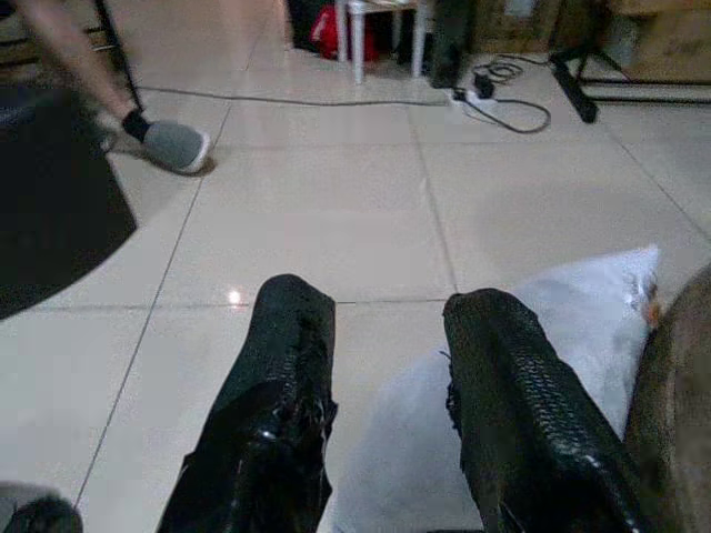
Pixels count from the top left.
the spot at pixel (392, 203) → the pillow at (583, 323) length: 0.721 meters.
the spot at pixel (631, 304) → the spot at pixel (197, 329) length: 0.684 meters.
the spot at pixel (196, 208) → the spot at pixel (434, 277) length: 0.567 meters.
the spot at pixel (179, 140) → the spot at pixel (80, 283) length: 0.419 meters.
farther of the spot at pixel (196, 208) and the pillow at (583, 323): The spot at pixel (196, 208).
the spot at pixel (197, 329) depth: 0.806 meters.
